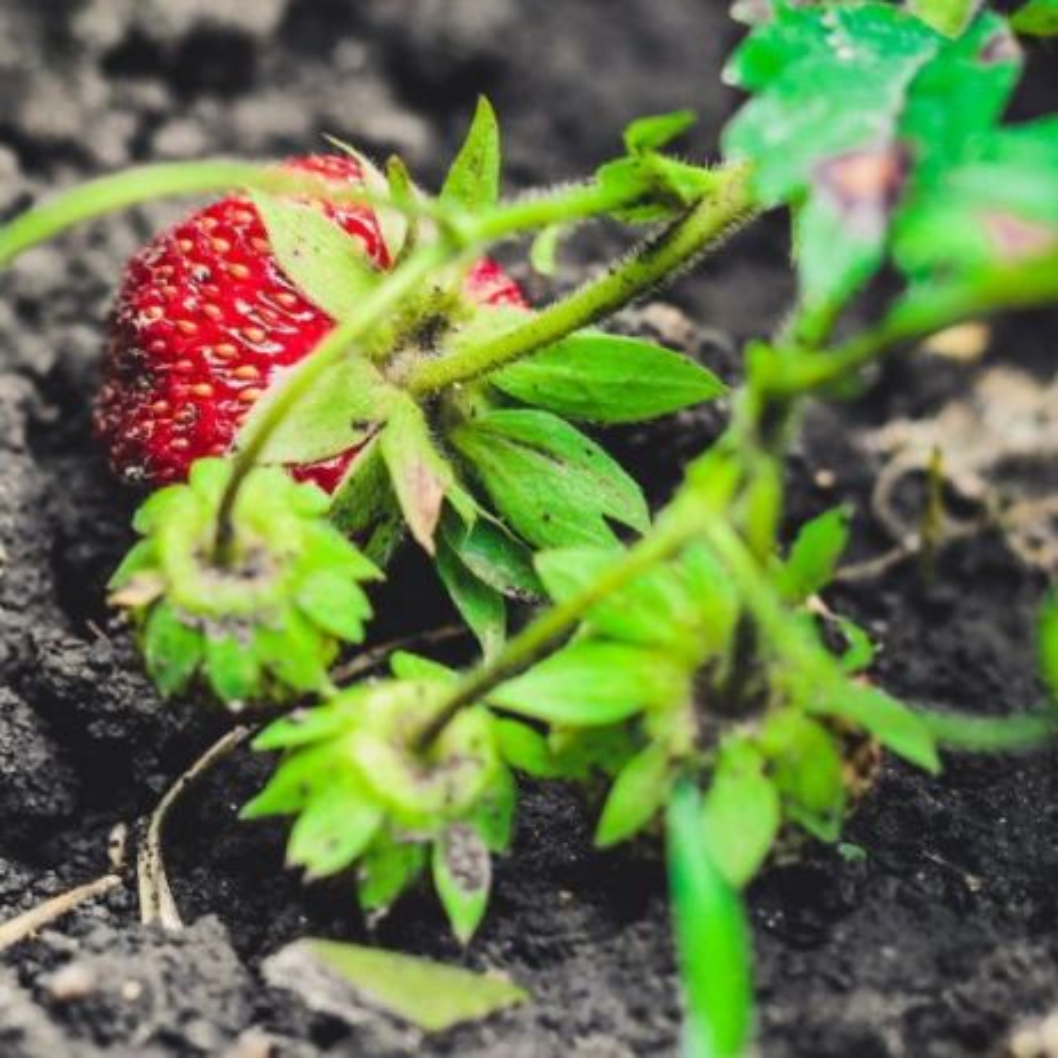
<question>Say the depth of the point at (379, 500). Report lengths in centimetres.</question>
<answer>20.6 centimetres</answer>
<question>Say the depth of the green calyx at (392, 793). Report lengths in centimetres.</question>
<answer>17.7 centimetres</answer>
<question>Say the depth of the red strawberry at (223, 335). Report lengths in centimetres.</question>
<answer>21.2 centimetres</answer>
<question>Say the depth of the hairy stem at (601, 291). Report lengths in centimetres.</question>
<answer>20.2 centimetres</answer>
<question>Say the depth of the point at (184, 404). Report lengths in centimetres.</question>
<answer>21.0 centimetres</answer>
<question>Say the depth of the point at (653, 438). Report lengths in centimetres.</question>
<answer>23.0 centimetres</answer>
